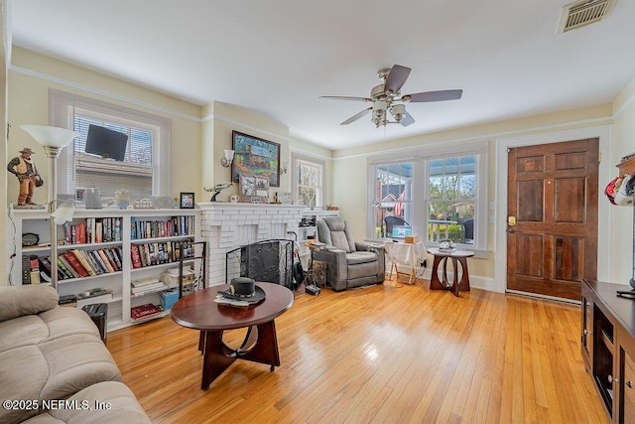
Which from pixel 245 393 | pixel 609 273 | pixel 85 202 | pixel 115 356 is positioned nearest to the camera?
pixel 245 393

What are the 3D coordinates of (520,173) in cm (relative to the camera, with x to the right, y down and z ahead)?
(283, -54, 374)

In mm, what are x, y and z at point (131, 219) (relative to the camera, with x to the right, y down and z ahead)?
(-1882, 80, 2705)

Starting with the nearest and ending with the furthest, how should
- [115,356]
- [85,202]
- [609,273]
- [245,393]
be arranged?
[245,393]
[115,356]
[85,202]
[609,273]

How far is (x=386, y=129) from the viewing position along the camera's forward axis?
433cm

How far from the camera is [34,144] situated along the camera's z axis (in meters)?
2.28

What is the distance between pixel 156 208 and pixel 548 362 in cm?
386

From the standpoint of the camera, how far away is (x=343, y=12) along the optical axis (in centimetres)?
177

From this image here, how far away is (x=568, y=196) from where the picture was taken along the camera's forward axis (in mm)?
3420

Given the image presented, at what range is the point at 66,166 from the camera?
2467 millimetres

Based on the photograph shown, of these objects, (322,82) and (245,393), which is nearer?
(245,393)

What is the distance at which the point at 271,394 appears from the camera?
170 centimetres

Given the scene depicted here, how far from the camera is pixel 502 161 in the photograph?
384cm

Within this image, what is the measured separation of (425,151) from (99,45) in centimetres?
430

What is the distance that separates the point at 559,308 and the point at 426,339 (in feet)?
6.88

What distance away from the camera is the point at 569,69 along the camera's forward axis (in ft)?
8.00

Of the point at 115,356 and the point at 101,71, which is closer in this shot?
the point at 115,356

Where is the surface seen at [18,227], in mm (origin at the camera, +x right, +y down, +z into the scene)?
(-2327, 123, 2080)

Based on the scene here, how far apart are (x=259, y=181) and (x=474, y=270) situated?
11.5 ft

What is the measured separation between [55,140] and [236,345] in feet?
6.65

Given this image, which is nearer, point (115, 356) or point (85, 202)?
point (115, 356)

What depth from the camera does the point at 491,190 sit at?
13.0ft

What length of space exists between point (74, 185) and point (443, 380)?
3.53 metres
